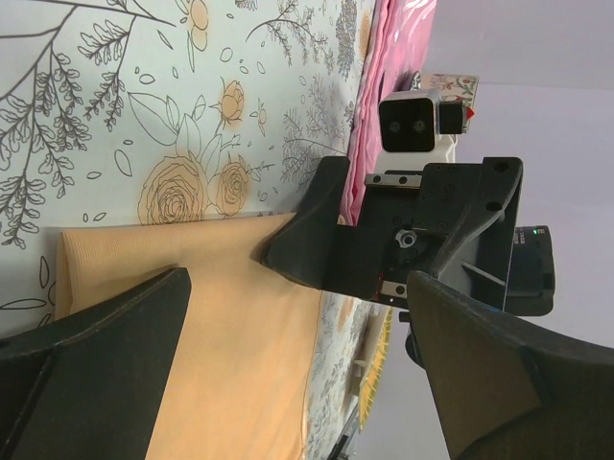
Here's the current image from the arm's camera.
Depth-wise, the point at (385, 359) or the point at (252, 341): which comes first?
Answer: point at (252, 341)
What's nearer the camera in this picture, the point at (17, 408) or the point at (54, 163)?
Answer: point at (17, 408)
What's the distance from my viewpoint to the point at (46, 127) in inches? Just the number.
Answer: 3.7
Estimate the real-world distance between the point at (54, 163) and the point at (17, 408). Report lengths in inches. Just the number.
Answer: 2.5
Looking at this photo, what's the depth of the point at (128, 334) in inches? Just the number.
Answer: 3.9
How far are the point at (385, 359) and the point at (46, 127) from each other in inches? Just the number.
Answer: 30.5
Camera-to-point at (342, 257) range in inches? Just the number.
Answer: 10.6
